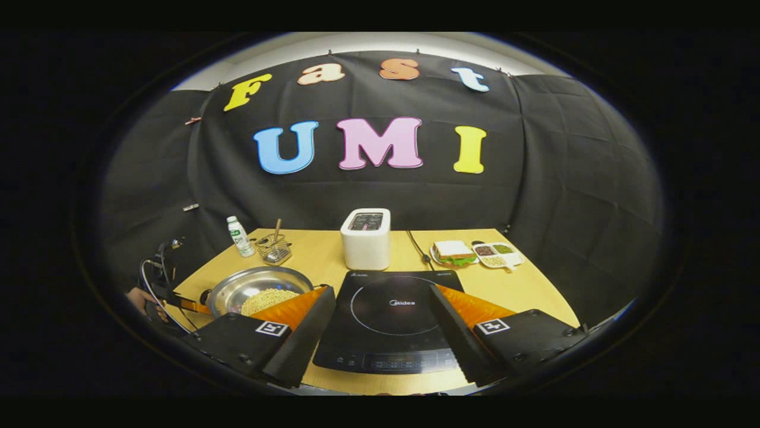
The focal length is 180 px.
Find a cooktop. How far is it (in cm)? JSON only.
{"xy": [383, 334], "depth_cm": 24.3}
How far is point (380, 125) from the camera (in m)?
0.600
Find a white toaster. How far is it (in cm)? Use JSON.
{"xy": [365, 229], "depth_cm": 43.0}
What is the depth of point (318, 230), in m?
0.781
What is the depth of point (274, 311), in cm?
8.9
